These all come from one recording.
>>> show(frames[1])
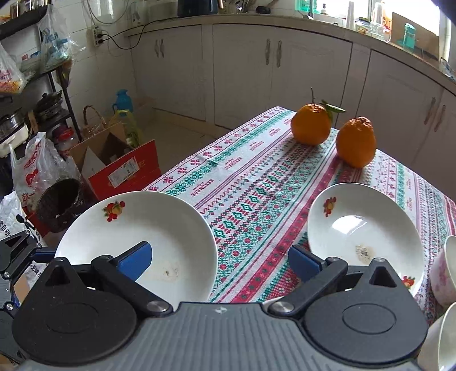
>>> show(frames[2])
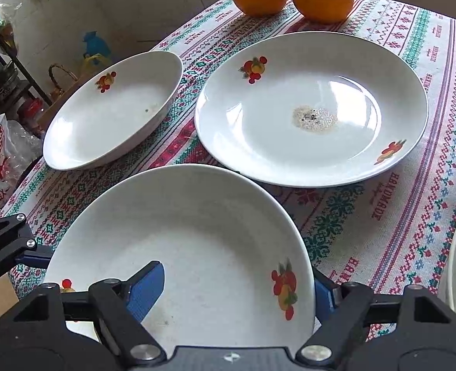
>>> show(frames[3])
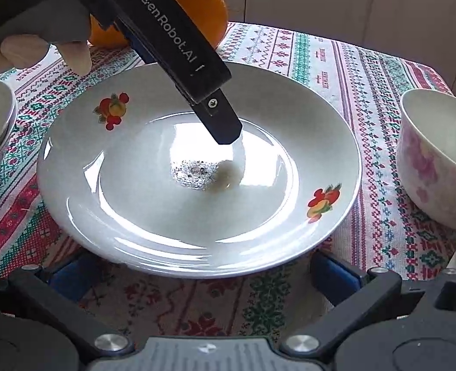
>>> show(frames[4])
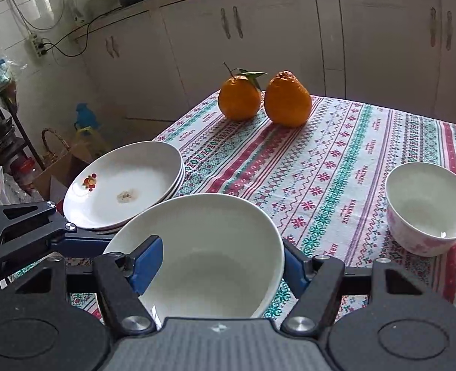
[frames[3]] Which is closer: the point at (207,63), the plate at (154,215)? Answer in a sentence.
Weighing the point at (207,63) against the plate at (154,215) for camera distance, the nearer is the point at (207,63).
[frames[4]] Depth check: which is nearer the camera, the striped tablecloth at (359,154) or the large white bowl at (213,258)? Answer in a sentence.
Of the large white bowl at (213,258) and the striped tablecloth at (359,154), the one nearer the lens is the large white bowl.
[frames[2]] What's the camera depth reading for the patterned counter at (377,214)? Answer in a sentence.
The camera is separated from the patterned counter at (377,214) by 16.8 cm.
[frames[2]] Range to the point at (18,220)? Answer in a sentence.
The point at (18,220) sits 19.2 cm from the camera.
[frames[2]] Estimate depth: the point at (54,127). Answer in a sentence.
The depth of the point at (54,127) is 29.9 cm.
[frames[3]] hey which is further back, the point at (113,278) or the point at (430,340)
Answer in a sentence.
Seen from the camera, of the point at (113,278) and the point at (430,340) the further one is the point at (113,278).
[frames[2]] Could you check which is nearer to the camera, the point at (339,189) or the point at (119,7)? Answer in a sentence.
Out of the point at (339,189) and the point at (119,7), closest to the camera is the point at (339,189).
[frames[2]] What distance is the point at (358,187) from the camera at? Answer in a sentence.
Along the camera's viewing axis, the point at (358,187) is 18.3 cm out.
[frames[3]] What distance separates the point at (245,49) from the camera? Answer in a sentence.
From the lens, the point at (245,49) is about 34.5 cm away.
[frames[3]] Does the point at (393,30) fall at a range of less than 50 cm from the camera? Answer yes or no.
No.
